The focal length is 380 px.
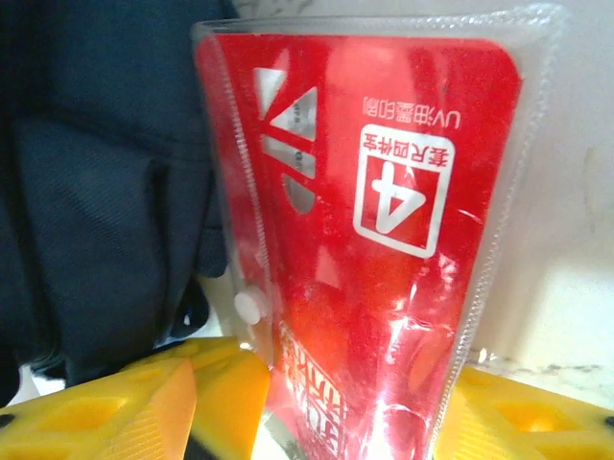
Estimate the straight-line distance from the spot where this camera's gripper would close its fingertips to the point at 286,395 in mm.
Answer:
50

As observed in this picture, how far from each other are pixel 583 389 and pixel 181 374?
0.090 meters

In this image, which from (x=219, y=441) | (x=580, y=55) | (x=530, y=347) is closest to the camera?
(x=580, y=55)

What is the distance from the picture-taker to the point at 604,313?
0.251 ft

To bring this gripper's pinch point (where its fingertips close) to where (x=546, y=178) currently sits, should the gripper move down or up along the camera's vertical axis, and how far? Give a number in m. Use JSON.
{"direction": "up", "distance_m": 0.047}

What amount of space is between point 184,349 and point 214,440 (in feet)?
0.139

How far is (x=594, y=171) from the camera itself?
0.070 meters

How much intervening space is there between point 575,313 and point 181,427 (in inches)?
3.55

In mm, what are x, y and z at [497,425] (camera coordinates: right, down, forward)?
(31, 32, 62)

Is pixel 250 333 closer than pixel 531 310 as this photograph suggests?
No

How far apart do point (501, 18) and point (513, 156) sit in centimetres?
2.6

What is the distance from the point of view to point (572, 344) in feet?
0.269

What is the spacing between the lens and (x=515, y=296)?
86 millimetres

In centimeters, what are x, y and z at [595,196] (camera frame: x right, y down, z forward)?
(5.5, -0.7, 7.1)

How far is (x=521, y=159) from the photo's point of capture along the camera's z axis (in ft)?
0.252

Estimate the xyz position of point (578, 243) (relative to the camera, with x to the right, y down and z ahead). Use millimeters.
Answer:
(55, 2, 75)

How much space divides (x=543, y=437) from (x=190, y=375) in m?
0.072

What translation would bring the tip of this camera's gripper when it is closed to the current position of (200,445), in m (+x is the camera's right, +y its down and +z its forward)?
(-0.035, 0.033, 0.028)

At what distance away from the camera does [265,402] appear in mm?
154

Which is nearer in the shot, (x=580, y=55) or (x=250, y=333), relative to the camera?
(x=580, y=55)

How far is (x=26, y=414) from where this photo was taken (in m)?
0.064

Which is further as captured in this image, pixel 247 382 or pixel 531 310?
pixel 247 382

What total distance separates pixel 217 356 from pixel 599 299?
0.125 m

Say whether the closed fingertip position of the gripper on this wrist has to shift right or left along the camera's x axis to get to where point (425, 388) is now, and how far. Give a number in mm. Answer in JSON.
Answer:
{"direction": "right", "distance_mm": 27}

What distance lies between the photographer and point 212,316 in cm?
17.9

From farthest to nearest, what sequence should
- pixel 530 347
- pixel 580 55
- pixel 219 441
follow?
pixel 219 441 → pixel 530 347 → pixel 580 55

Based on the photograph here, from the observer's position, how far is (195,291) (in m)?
0.175
